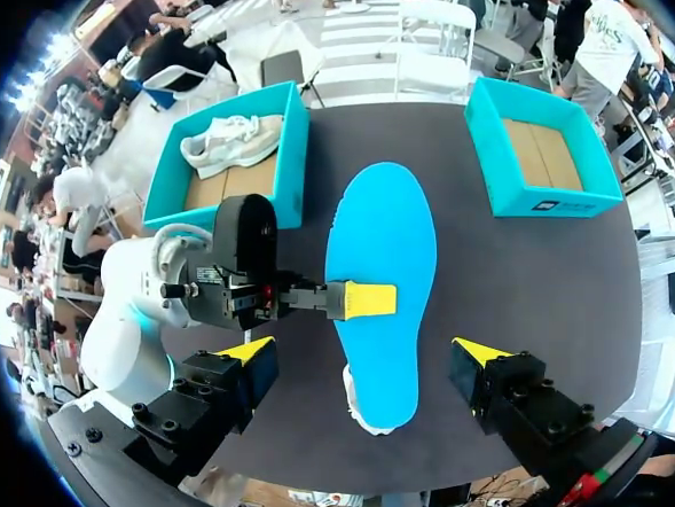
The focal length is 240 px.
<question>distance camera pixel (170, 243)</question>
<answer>The depth is 19.7 centimetres.</answer>
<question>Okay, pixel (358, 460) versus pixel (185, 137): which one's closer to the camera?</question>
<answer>Pixel (358, 460), I think.</answer>
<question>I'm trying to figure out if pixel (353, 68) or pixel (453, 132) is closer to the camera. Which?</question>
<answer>Pixel (453, 132) is the nearer one.</answer>
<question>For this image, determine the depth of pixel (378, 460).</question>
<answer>Pixel (378, 460) sits about 37.0 centimetres away.</answer>
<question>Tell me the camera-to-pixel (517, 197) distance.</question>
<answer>Depth: 33.5 centimetres.</answer>
